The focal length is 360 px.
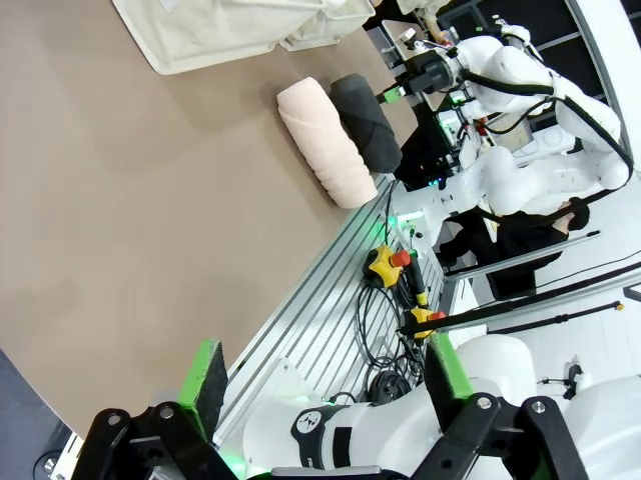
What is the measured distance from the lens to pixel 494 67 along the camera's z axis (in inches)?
25.11

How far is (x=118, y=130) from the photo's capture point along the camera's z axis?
322 mm

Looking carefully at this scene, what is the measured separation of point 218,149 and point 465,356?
0.379 meters

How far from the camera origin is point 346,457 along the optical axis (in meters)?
0.380

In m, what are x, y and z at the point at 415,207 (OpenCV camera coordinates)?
(0.286, -0.114, 1.061)

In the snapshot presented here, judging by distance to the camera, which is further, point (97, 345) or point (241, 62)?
point (241, 62)

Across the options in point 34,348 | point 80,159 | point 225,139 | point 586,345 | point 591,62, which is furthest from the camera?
point 591,62

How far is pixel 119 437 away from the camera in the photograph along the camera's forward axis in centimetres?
8.0

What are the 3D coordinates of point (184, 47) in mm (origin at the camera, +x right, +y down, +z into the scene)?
(-158, -232, 362)

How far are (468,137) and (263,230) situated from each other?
2.189 meters

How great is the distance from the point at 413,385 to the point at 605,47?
4.148m

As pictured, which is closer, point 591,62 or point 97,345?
point 97,345

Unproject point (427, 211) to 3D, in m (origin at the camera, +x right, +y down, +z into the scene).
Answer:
(0.319, -0.101, 1.046)

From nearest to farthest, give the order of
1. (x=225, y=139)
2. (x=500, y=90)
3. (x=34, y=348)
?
(x=34, y=348) → (x=225, y=139) → (x=500, y=90)

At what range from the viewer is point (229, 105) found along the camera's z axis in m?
0.462

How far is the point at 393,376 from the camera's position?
32.58 inches

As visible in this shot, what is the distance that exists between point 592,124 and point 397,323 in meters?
0.693

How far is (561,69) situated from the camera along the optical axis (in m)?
3.198

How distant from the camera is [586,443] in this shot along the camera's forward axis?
24.0 centimetres

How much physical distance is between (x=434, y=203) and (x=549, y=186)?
34.5cm

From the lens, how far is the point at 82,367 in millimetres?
241

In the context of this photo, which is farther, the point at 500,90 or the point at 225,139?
the point at 500,90

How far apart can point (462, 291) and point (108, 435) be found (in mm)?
1346
